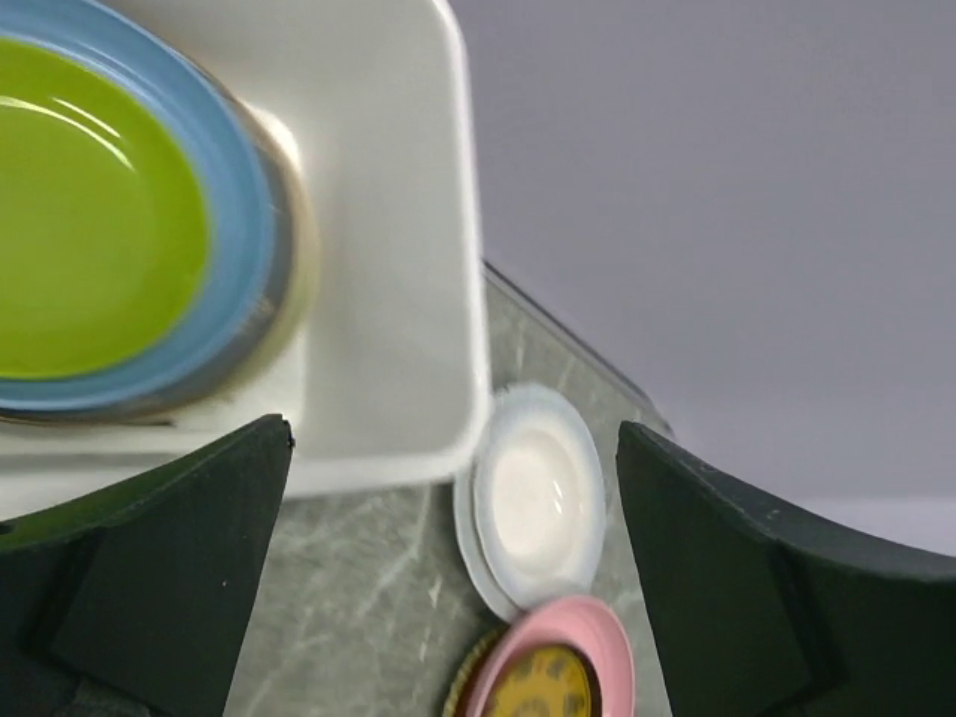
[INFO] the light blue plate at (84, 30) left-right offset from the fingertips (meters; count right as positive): -0.18
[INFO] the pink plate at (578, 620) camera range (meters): 0.50
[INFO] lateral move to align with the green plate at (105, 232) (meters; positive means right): -0.18
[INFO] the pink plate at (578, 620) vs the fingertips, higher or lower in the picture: lower
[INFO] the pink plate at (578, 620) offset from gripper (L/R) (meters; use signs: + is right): 0.09
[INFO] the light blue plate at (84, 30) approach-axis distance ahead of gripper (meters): 0.22
